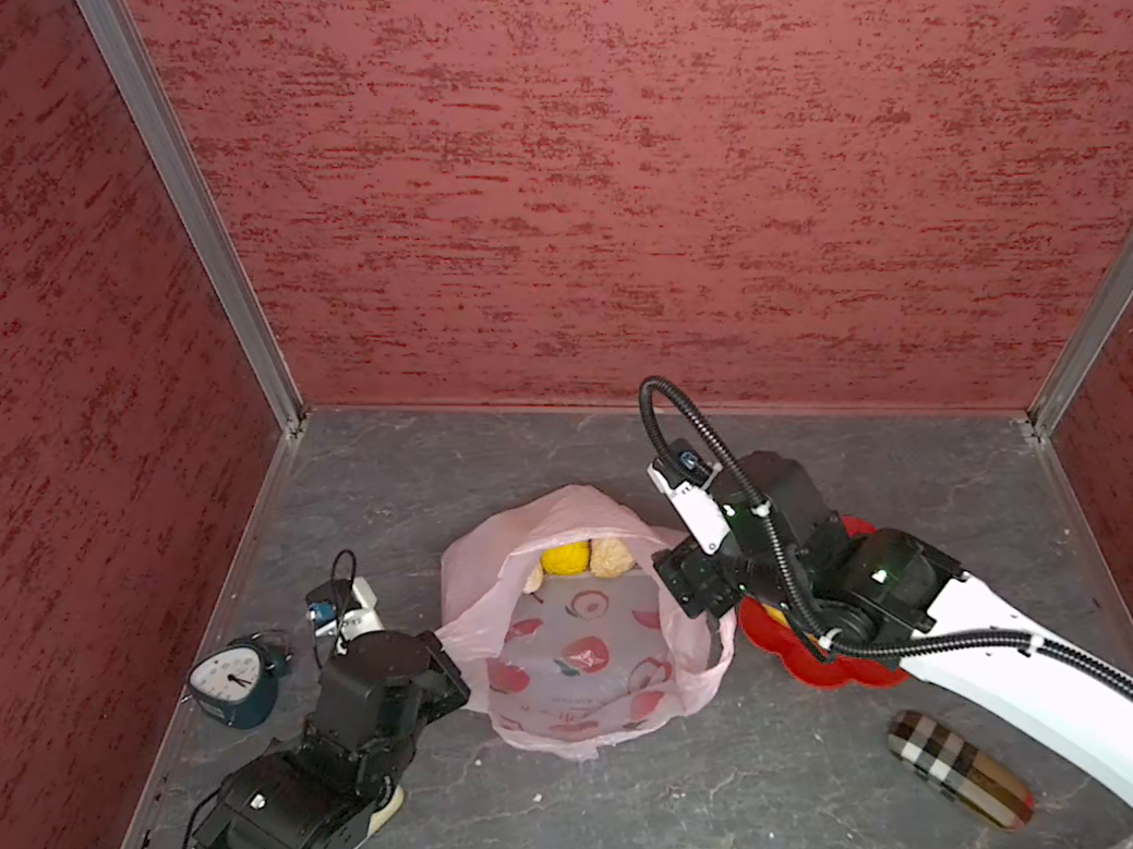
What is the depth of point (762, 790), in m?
0.873
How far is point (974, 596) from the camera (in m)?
0.505
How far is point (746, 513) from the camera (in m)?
0.547
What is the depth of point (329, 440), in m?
1.205
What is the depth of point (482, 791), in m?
0.869
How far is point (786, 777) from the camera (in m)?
0.883
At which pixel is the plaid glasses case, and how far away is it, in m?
(988, 787), 0.842 m
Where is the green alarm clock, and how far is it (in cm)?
(236, 680), 89.9 cm
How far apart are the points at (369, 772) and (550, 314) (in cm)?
73.5
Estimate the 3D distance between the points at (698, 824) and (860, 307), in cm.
71.9
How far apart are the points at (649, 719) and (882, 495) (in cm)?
53.2
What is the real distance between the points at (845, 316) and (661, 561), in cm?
62.0
